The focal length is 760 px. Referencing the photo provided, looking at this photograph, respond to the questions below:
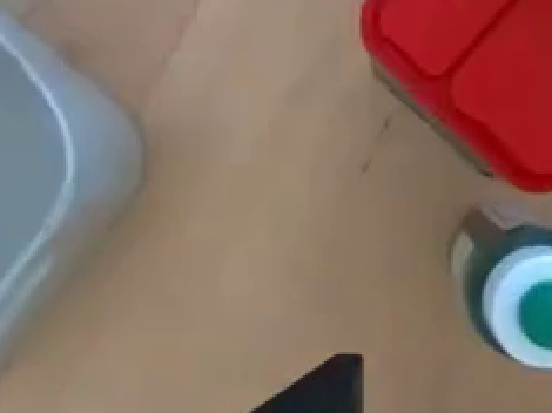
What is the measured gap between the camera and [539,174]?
178mm

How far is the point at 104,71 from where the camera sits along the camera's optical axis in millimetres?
275

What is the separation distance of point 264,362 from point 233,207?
5.6 centimetres

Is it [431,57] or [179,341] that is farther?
[179,341]

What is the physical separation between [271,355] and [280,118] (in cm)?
8.3

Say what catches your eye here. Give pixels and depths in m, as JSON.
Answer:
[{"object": "small green-capped bottle", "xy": [541, 303], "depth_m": 0.161}, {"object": "red-lidded jar", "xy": [506, 38], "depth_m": 0.175}]

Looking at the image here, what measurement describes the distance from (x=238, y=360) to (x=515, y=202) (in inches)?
4.45

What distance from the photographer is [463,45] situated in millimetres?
177

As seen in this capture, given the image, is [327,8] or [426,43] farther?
[327,8]

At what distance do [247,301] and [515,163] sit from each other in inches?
4.91

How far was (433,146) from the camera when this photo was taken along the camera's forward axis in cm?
26.0

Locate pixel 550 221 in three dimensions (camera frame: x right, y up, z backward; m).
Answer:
(0.096, -0.005, -0.255)

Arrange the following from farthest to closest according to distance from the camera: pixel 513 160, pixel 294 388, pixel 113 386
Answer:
pixel 113 386, pixel 513 160, pixel 294 388

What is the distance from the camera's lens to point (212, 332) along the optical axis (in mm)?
276

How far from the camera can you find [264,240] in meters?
0.271

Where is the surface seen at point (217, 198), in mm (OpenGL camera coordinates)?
(-19, 3, -272)

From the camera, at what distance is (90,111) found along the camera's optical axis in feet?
0.743

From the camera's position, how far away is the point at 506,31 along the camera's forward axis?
6.87 inches
